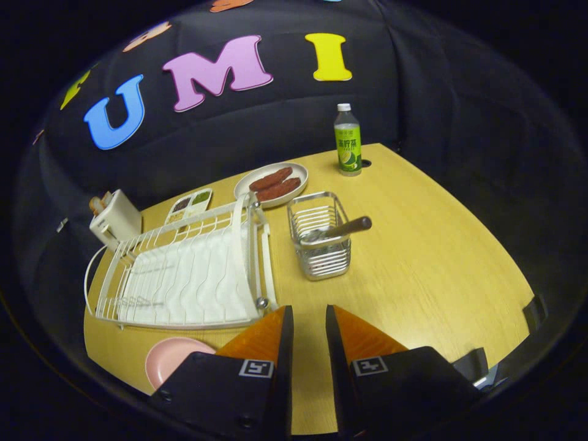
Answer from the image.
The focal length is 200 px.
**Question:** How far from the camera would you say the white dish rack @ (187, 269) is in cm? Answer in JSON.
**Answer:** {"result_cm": 35.9}

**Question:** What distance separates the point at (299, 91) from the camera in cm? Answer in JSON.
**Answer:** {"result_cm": 58.2}

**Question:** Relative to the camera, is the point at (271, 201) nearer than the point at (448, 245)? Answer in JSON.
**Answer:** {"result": false}

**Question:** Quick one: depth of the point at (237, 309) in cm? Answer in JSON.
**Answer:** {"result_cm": 27.1}

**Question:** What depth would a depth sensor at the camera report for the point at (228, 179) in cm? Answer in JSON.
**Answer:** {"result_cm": 68.4}

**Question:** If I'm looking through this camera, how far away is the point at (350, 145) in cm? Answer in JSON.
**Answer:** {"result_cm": 42.8}

